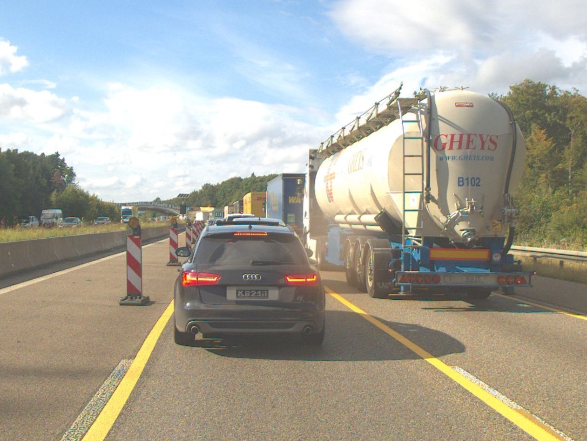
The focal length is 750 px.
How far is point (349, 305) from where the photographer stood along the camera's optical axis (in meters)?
13.9

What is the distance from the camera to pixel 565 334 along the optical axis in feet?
34.9

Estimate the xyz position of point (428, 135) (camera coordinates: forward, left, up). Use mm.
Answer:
(13145, -2335, 1392)

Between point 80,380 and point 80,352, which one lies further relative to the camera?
point 80,352

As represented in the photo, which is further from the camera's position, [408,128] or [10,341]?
[408,128]

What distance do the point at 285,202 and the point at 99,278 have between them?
23.7 m

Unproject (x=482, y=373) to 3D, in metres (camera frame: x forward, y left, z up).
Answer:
(7.82, -1.94, -1.49)

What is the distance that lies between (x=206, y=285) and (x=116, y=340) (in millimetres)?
1705

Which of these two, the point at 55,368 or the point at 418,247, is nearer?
the point at 55,368

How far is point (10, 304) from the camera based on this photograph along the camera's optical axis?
13.2 metres

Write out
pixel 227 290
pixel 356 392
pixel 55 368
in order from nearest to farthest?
pixel 356 392 → pixel 55 368 → pixel 227 290

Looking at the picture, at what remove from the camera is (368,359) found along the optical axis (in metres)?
8.52

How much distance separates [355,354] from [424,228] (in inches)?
194

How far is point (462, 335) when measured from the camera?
34.3ft

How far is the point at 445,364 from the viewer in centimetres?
831

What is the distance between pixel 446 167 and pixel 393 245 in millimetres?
2414

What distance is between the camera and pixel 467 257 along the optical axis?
13581mm

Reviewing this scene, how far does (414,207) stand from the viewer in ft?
44.3

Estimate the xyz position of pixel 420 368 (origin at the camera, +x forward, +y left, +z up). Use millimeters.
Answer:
(8049, -1343, -1486)

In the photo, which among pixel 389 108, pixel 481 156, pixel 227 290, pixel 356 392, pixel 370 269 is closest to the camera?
pixel 356 392

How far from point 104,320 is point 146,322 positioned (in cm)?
66

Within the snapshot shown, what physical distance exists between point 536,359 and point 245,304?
3360 mm

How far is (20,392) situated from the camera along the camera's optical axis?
21.5 ft
